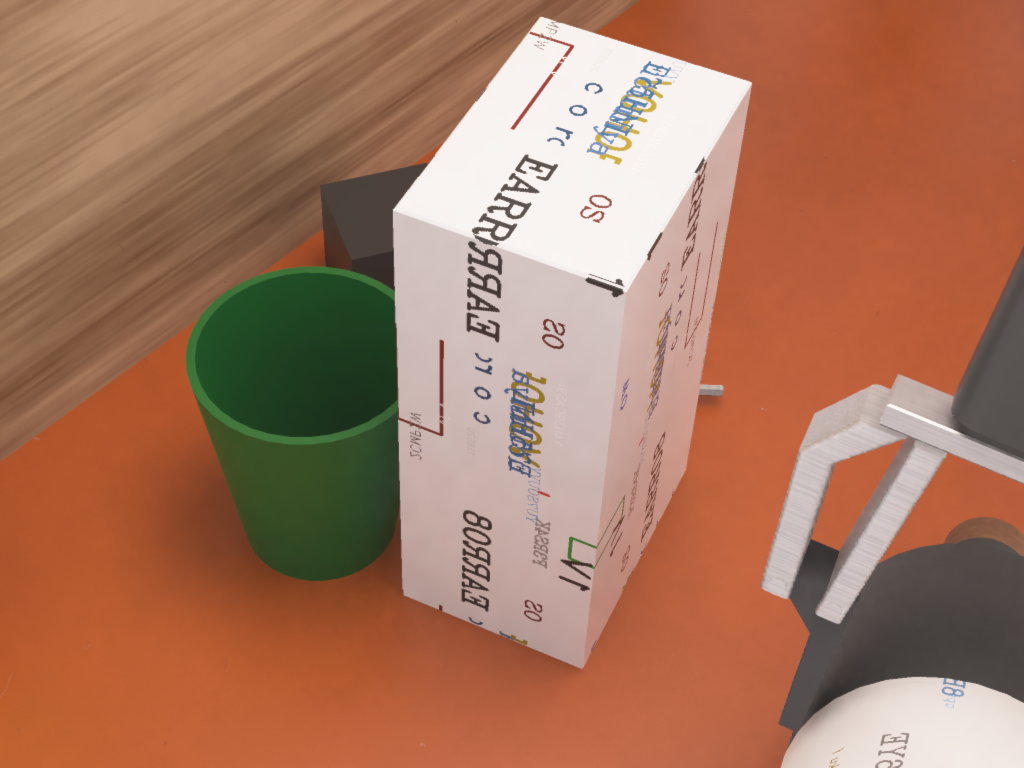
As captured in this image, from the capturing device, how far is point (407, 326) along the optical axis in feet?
1.649

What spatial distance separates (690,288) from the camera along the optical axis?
0.533m

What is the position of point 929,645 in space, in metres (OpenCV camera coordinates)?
(0.111, 0.070, 0.466)

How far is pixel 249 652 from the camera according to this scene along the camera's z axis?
59.0 centimetres

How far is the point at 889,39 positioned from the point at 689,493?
0.972 ft

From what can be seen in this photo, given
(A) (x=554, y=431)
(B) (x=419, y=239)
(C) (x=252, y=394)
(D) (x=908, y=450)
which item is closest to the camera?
(D) (x=908, y=450)

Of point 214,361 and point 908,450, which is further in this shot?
point 214,361

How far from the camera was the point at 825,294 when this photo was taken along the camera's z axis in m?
0.712

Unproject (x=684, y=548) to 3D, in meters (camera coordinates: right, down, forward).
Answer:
(0.062, 0.059, 0.625)

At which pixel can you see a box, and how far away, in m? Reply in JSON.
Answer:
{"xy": [557, 329], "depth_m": 0.475}

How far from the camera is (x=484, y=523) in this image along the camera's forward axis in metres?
0.555

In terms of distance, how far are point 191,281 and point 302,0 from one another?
4.61 inches

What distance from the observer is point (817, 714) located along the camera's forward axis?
0.463 meters

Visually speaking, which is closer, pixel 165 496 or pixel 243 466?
pixel 243 466

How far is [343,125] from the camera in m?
0.700

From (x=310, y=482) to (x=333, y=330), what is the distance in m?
0.068

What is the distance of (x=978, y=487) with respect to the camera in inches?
25.50

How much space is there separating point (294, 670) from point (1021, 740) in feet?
0.829
